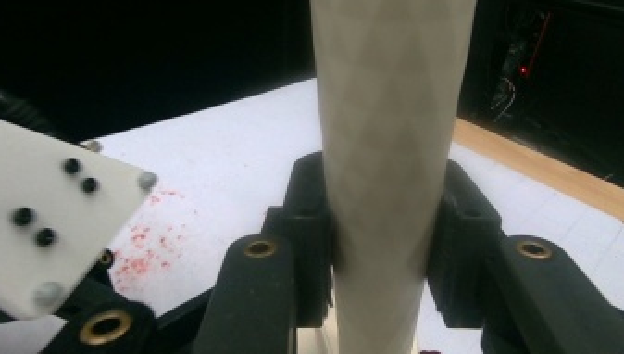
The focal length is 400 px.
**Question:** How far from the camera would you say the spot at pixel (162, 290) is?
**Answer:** That's 255 mm.

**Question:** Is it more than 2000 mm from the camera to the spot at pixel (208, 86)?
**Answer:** No.

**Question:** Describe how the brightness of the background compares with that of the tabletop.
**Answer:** The background is very dark, while the tabletop is brightly lit.

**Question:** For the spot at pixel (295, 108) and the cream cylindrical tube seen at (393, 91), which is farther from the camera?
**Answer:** The spot at pixel (295, 108) sits farther back.

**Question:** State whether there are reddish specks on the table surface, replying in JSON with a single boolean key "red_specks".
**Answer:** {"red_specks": true}

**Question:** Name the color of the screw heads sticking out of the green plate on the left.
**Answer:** The plate on the left is white rather than green, and the dark screw heads on it are black.

